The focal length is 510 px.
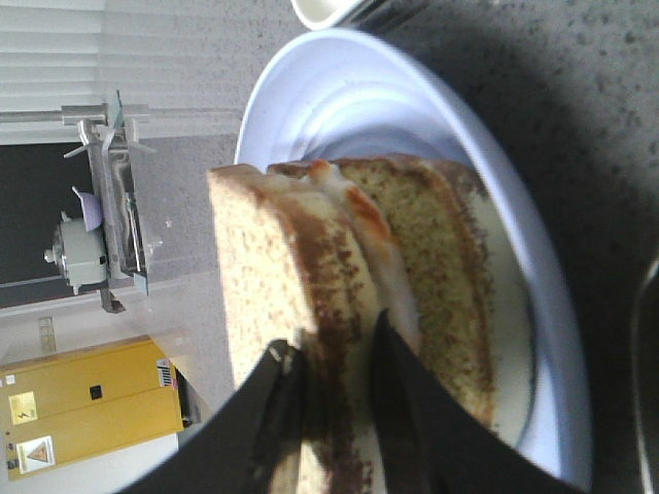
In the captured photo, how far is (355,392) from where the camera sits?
0.357 feet

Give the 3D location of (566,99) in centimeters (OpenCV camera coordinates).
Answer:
(6.0, -3.4, 12.8)

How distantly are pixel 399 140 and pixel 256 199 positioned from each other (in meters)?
0.065

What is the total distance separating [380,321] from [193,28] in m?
0.390

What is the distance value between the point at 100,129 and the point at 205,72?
0.808 meters

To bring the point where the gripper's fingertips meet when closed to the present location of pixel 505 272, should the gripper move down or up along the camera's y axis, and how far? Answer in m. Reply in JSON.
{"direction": "up", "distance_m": 0.022}

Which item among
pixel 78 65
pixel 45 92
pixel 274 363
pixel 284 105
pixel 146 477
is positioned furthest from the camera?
pixel 45 92

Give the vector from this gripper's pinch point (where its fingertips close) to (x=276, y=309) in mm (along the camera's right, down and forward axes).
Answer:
(-18, -10, 33)

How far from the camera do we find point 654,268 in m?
0.104

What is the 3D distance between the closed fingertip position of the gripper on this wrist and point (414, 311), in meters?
0.038

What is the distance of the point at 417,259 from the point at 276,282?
0.041 m

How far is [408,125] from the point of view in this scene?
0.589ft

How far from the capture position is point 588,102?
122 millimetres

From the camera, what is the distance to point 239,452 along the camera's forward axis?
71 mm

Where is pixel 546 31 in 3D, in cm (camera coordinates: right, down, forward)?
(5.6, -5.2, 13.1)

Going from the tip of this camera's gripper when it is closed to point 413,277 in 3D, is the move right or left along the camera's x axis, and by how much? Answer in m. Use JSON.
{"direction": "right", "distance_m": 0.022}

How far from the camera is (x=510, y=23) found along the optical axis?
141mm

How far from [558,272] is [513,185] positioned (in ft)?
0.070

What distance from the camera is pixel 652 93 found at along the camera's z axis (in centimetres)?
10.8

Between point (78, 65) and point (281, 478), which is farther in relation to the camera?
point (78, 65)

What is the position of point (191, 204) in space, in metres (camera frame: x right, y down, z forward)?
(-0.138, -0.031, 0.517)

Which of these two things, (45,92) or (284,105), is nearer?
(284,105)

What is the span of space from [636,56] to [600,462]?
0.099 metres

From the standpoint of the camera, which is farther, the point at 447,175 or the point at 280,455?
the point at 447,175

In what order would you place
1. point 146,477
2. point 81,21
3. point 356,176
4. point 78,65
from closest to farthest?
1. point 146,477
2. point 356,176
3. point 81,21
4. point 78,65

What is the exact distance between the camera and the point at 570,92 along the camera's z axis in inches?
4.97

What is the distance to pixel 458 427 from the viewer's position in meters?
0.076
